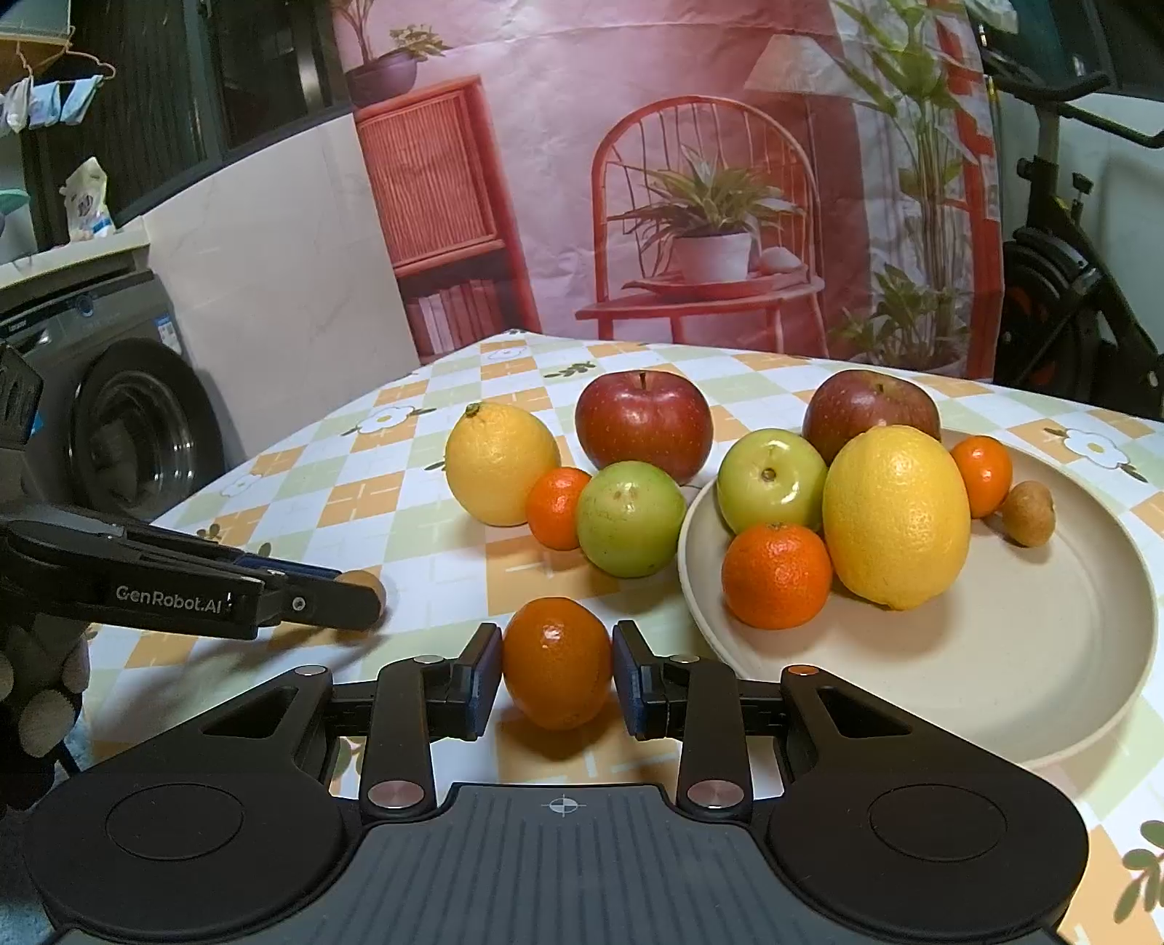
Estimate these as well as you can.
### Set the gripper width for the lemon: how wide is it?
(A) 0.131m
(B) 0.028m
(C) 0.079m
(D) 0.047m
D

### Grasp planning: width of the green apple seen at (630, 519)?
(A) 0.080m
(B) 0.042m
(C) 0.022m
B

### For the washing machine and the beige plate, whose distance to the camera is larger?
(A) the beige plate
(B) the washing machine
B

### Which one is more distant from the lens: the lemon or the mandarin?
(A) the mandarin
(B) the lemon
B

